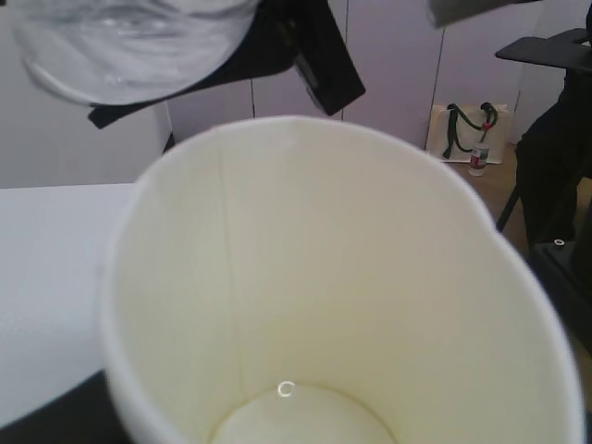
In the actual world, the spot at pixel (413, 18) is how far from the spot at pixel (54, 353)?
~187.4 cm.

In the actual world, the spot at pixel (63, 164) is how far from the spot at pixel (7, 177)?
~21.7 cm.

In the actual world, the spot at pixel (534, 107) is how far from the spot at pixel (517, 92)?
~12.4 cm.

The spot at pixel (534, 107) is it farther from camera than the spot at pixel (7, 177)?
Yes.

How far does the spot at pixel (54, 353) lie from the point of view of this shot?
~29.4 cm.

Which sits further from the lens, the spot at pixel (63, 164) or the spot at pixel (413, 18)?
The spot at pixel (413, 18).

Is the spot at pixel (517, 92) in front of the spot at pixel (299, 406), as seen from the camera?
No.

